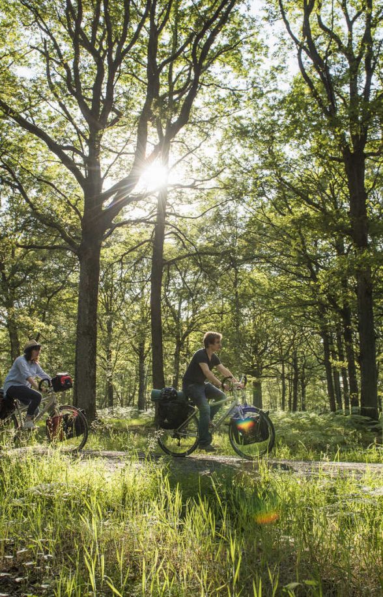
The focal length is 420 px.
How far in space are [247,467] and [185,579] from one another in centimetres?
298

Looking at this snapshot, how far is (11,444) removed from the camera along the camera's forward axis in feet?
17.7

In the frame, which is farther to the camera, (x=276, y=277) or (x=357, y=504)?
(x=276, y=277)

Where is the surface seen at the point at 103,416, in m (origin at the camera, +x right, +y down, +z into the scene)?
(-2.08, 2.81, 10.09)

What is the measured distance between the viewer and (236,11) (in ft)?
40.8

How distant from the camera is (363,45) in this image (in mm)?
11930

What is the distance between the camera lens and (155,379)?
44.1ft

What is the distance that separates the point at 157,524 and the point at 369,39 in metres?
13.9

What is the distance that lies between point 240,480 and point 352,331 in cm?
1356

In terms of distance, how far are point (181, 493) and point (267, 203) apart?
45.5 ft

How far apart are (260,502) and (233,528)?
0.39 meters

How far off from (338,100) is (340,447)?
432 inches

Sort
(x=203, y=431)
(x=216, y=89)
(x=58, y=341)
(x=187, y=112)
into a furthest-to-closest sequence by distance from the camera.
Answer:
(x=58, y=341), (x=216, y=89), (x=187, y=112), (x=203, y=431)

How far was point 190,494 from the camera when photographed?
13.5 ft

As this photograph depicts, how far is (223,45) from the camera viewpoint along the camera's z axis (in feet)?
43.4

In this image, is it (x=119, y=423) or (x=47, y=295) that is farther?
(x=47, y=295)

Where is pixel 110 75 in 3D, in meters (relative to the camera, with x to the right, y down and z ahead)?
(-2.34, -6.43, 12.24)

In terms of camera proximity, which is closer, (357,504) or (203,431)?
(357,504)

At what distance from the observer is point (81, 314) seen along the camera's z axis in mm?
11969

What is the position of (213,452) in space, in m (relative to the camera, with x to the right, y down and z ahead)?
(0.41, 2.82, 7.75)

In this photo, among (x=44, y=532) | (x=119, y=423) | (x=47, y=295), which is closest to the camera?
(x=44, y=532)

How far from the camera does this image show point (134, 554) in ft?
9.27

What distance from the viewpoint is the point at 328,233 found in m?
12.3
